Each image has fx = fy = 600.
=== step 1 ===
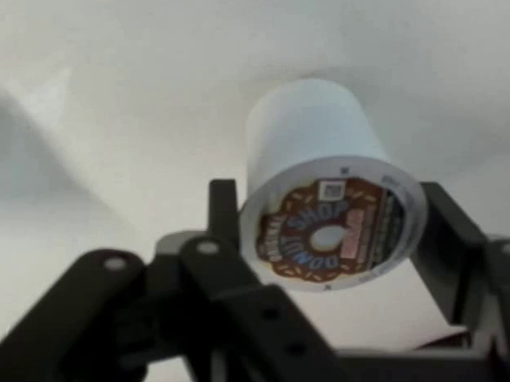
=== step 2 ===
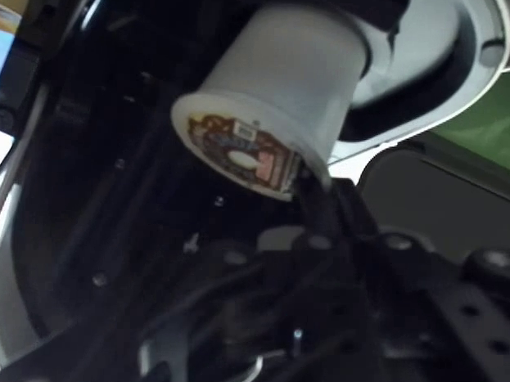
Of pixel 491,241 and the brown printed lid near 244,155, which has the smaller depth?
The brown printed lid near 244,155.

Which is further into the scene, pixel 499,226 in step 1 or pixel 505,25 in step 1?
Pixel 499,226 in step 1.

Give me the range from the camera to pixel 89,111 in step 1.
180 millimeters.

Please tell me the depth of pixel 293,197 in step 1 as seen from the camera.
151 millimeters.

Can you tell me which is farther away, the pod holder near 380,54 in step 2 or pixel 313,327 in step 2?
The pod holder near 380,54 in step 2.

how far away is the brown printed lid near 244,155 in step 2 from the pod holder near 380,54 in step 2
49 millimeters.

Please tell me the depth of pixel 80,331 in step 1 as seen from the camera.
96 millimeters.

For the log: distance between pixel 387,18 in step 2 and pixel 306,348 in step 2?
101 millimeters.

